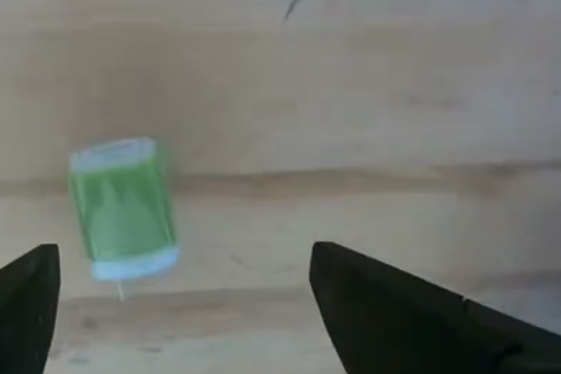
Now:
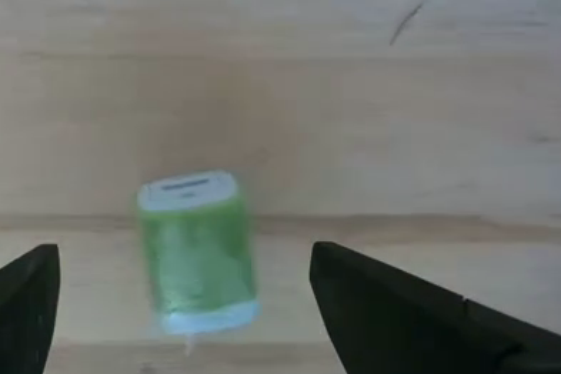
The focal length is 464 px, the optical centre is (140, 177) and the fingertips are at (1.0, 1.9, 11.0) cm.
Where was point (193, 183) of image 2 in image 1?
[119, 148]
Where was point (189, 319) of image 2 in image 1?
[116, 265]
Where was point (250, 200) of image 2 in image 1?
[169, 160]
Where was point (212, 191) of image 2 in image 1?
[136, 155]
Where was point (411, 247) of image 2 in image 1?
[312, 199]
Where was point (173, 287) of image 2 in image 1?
[102, 239]
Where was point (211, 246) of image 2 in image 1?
[137, 202]
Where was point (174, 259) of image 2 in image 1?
[104, 215]
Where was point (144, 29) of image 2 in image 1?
[68, 8]
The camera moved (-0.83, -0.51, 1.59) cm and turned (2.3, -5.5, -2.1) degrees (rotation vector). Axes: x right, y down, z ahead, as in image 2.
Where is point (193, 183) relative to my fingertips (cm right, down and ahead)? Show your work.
Match in image 1: (119, 148)
Lens distortion: small
Corrected for the turn = (119, 148) rotated by (-2.3, 5.5, 2.1) degrees = (164, 167)
Shift in x = 164 − 193 = -29 px
Pixels from centre = 164 − 140 = 24 px
Depth = (focal length × move right − pixels from centre × move ahead) ÷ shift = (464 × (-0.83) − 24 × 1.59) ÷ (-29) = (-385.12 − 38.16) ÷ (-29) = -423.28 ÷ (-29) = 14.6 cm
Right of the camera = (x − centre x) × depth ÷ focal length = (193 − 140) × 14.6 ÷ 464 = 1.7 cm
Down from the camera = (y − centre y) × depth ÷ focal length = (183 − 177) × 14.6 ÷ 464 = 0.2 cm
Offset = (right, down, depth) − fingertips = (1.7, 0.2, 14.6) − (1.0, 1.9, 11.0) = (0.7, -1.7, 3.6) cm
Between the fingers? no
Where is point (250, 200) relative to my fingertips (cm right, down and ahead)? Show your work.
Match in image 1: (169, 160)
Lens distortion: small
Corrected for the turn = (169, 160) rotated by (-2.3, 5.5, 2.1) degrees = (214, 180)
Shift in x = 214 − 250 = -36 px
Pixels from centre = 214 − 140 = 74 px
Depth = (focal length × move right − pixels from centre × move ahead) ÷ shift = (464 × (-0.83) − 74 × 1.59) ÷ (-36) = (-385.12 − 117.66) ÷ (-36) = -502.78 ÷ (-36) = 14.0 cm
Right of the camera = (x − centre x) × depth ÷ focal length = (250 − 140) × 14.0 ÷ 464 = 3.3 cm
Down from the camera = (y − centre y) × depth ÷ focal length = (200 − 177) × 14.0 ÷ 464 = 0.7 cm
Offset = (right, down, depth) − fingertips = (3.3, 0.7, 14.0) − (1.0, 1.9, 11.0) = (2.3, -1.2, 3.0) cm
Between the fingers? no
